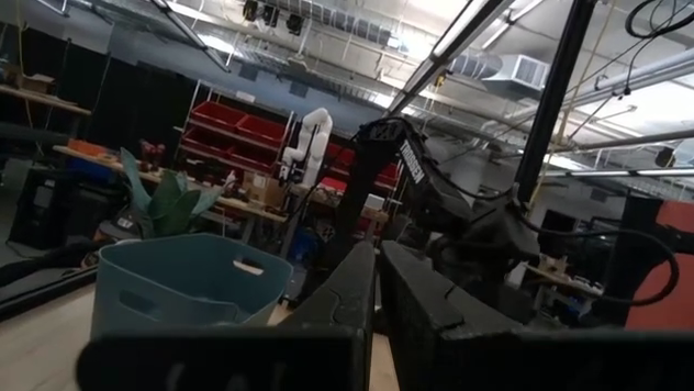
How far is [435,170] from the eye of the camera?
547 millimetres

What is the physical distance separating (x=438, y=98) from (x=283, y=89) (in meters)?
2.106

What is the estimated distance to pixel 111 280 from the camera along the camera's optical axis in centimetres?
39.5

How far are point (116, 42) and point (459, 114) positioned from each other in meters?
4.614

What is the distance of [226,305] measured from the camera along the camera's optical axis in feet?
1.294

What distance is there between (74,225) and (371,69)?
3476mm

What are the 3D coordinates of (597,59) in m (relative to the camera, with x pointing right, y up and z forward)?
(2.282, 1.234, 3.191)

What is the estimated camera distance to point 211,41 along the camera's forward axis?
4.641 meters

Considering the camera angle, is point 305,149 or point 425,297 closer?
point 425,297

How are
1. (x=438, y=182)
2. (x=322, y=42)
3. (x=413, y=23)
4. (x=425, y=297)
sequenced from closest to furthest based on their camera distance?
(x=425, y=297) → (x=438, y=182) → (x=413, y=23) → (x=322, y=42)

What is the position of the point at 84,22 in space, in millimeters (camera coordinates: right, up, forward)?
(-3279, 2157, 4428)

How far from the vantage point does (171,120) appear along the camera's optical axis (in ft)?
12.232

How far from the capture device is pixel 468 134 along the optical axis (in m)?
4.956

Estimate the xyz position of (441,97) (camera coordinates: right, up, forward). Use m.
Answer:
(1.223, 1.266, 4.573)

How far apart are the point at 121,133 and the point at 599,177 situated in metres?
5.956

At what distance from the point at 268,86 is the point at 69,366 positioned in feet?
16.123

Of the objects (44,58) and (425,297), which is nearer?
(425,297)

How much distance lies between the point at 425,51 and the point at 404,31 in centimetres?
29.2

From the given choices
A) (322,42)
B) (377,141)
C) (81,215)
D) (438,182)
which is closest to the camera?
(438,182)

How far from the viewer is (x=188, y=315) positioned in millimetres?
382

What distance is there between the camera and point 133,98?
12.131 feet

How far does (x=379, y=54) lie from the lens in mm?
4460
